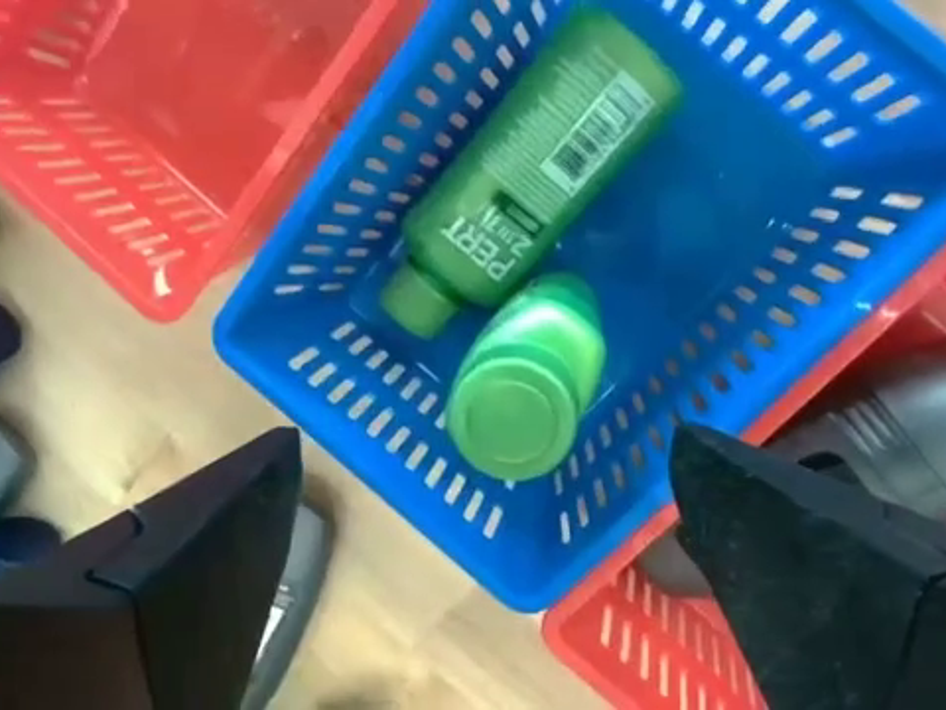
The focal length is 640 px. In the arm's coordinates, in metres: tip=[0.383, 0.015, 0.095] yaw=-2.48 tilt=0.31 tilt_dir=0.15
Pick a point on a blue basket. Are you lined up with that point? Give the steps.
Blue basket: pixel (917, 148)
Going straight down, the gripper lands at: (506, 457)
Error right in the image ≈ 0.079 m
Error up in the image ≈ 0.056 m
Image right, in the arm's axes = (cos(yaw), sin(yaw)) = (cos(-2.48), sin(-2.48)) = (-0.789, -0.614)
Image up, in the arm's axes = (-sin(yaw), cos(yaw)) = (0.614, -0.789)
Move = error right × image right + error up × image up = 0.079 × (-0.789, -0.614) + 0.056 × (0.614, -0.789) = (-0.028, -0.093) m
Goal = tip + move = (0.383, 0.015) + (-0.028, -0.093) = (0.355, -0.078) m
Distance to move = √((-0.028)² + (-0.093)²) = 0.097 m
Lined up (within 0.02 m)? 0.097 ≥ 0.02, so no
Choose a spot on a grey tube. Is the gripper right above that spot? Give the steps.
Grey tube: pixel (937, 425)
Going straight down, the gripper lands at: (506, 457)
Error right in the image ≈ 0.091 m
Error up in the image ≈ -0.006 m, after correcting for the viewing angle (in raw pixels, the point is above the landing spot)
Image right, in the arm's axes = (cos(yaw), sin(yaw)) = (cos(-2.48), sin(-2.48)) = (-0.789, -0.614)
Image up, in the arm's axes = (-sin(yaw), cos(yaw)) = (0.614, -0.789)
Move = error right × image right + error up × image up = 0.091 × (-0.789, -0.614) + (-0.006) × (0.614, -0.789) = (-0.075, -0.051) m
Goal = tip + move = (0.383, 0.015) + (-0.075, -0.051) = (0.308, -0.036) m
Distance to move = √((-0.075)² + (-0.051)²) = 0.091 m
Lined up (within 0.02 m)? 0.091 ≥ 0.02, so no
